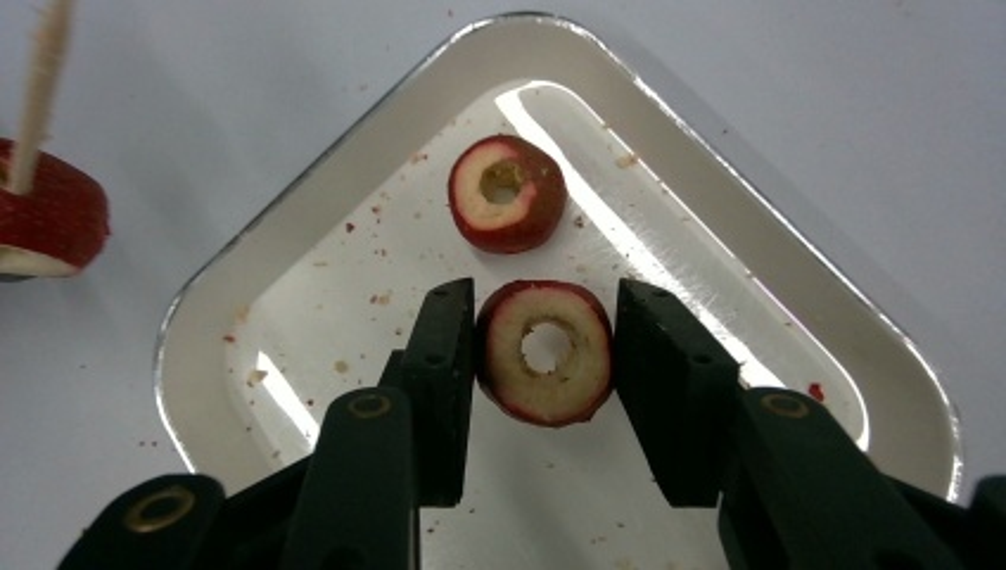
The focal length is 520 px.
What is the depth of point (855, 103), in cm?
12.4
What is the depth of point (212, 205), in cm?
16.7
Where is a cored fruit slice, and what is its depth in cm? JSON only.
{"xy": [587, 357], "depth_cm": 8.3}
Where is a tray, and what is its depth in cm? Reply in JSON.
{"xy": [357, 321], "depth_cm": 14.5}
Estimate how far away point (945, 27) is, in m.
0.12
